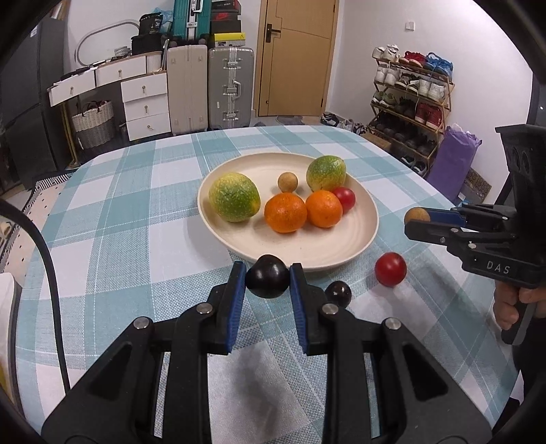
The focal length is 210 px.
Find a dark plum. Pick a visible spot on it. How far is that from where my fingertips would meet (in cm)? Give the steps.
Where the fingertips would meet: pixel (267, 269), depth ≈ 13.1 cm
Dark plum: pixel (268, 277), depth ≈ 11.2 cm
Ahead = object depth − fingertip depth = 11.2 − 13.1 = -1.9 cm
Right of the fingertips ≈ 0.1 cm
Down from the fingertips ≈ 0.0 cm
Straight-line distance = √(ahead² + right² + down²) = √((-1.9)² + 0.1² + 0.0²) = 1.9 cm
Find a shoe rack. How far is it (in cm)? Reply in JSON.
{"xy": [410, 109], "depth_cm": 147.9}
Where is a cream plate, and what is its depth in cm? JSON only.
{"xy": [362, 239], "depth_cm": 24.2}
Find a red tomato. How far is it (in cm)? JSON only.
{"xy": [391, 269], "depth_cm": 19.2}
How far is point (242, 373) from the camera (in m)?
0.136
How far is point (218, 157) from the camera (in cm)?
39.9
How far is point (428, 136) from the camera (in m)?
1.502
